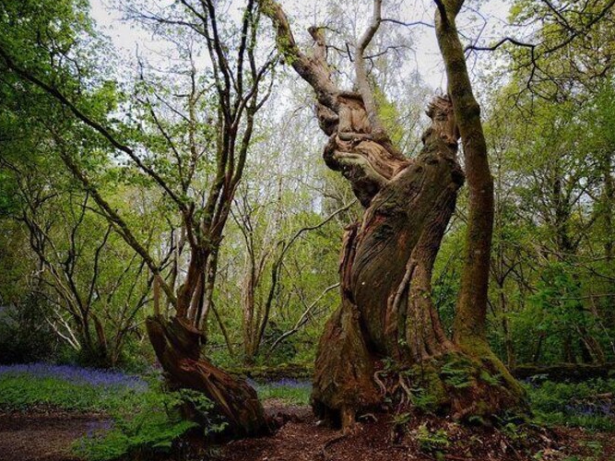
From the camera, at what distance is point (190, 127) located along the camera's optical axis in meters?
5.70

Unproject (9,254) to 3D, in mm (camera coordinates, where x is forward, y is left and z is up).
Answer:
(12172, 10403, -850)

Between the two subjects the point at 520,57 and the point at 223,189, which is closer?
the point at 223,189

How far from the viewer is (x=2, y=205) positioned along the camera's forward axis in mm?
7985

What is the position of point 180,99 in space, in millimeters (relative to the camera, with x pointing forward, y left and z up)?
(7125, 2498, 2561)

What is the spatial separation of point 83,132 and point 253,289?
6.63 meters

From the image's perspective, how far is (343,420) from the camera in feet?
14.2

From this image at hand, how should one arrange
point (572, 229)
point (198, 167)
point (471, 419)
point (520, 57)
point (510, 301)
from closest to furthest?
point (471, 419) < point (198, 167) < point (520, 57) < point (572, 229) < point (510, 301)

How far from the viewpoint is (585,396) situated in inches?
229

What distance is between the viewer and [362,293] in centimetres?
505

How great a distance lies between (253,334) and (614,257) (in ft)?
29.3

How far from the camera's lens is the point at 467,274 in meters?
4.58

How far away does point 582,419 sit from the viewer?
4.75 meters

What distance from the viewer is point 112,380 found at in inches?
353

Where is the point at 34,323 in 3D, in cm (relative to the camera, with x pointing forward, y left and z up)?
(1094, 854, -290)

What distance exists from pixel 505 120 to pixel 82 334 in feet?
45.9

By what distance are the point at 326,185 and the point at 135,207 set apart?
6910 millimetres

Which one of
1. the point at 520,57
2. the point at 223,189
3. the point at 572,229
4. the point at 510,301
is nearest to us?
the point at 223,189

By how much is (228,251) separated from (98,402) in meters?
6.44

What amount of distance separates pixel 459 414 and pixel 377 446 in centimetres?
87

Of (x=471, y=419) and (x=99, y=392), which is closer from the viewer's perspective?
(x=471, y=419)

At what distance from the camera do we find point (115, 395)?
7723mm
